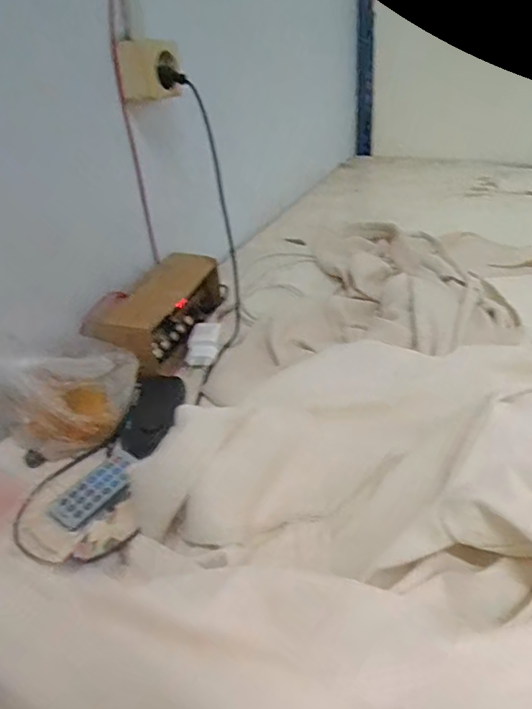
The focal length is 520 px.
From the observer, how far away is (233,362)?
0.596 m

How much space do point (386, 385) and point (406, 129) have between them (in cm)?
86.3

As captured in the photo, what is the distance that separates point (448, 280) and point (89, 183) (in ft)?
1.405

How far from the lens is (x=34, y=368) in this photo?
0.482 metres

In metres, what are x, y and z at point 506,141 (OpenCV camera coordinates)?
(0.534, -0.474, 1.157)

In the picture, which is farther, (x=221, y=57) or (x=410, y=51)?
(x=410, y=51)

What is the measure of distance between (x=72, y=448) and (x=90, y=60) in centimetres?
37.2

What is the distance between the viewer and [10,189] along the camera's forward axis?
440mm

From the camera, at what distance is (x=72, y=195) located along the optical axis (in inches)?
21.22

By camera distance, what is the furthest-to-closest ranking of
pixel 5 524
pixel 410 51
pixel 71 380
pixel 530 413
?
pixel 410 51 → pixel 71 380 → pixel 5 524 → pixel 530 413

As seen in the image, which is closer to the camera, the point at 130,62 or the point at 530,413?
the point at 530,413

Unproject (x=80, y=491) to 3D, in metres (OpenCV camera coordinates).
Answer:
(-0.163, 0.121, 0.460)

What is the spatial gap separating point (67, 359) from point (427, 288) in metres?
0.394

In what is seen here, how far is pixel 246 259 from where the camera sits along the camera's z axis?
83.8 centimetres

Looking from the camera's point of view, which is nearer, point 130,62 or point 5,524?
point 5,524

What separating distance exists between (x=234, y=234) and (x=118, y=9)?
421mm

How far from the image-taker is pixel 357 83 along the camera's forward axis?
1.069m

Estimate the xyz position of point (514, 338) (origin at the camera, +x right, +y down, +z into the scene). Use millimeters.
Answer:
(259, -17, 542)

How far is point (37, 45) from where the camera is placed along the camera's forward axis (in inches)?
16.38

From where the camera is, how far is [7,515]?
0.439m

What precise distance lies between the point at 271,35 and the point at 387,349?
56.8 cm

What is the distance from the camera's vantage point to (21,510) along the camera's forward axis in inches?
17.61

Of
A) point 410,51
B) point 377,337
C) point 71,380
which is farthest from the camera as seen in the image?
point 410,51
